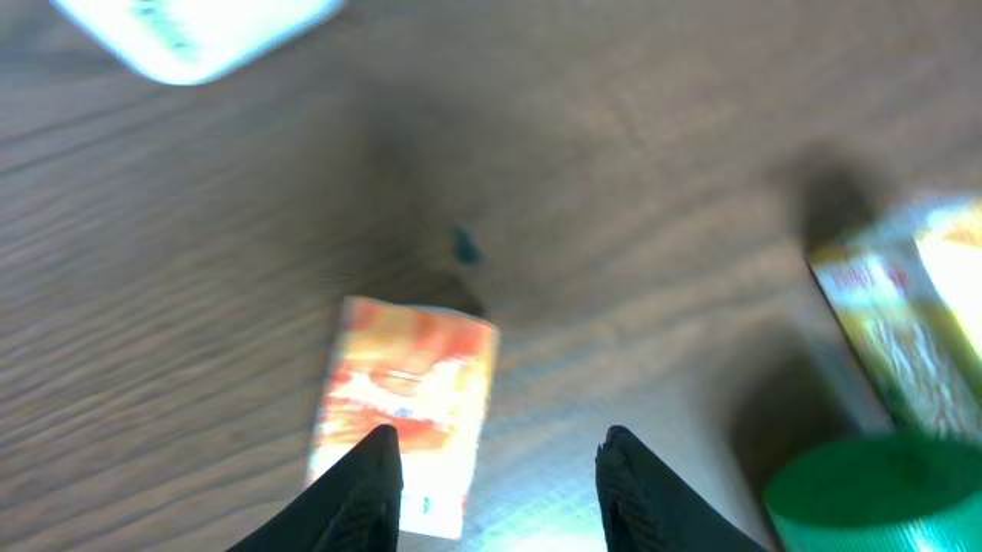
(1) In the wrist camera image, what side-to-side and up-down translation aligns the tool tip with the green-lidded jar near (878, 492)?
Solution: right by 116 millimetres and down by 51 millimetres
(2) Tell me the sideways offset of the orange packet near (418, 351) relative to the end effector.
Solution: left by 25 millimetres
(3) Suppose you drive the end effector forward by 80 millimetres. Would you still come up short of the green-lidded jar near (878, 492)?
Solution: no
(4) How far forward until the jaws are level with the orange packet near (418, 351)?
Solution: 70 millimetres
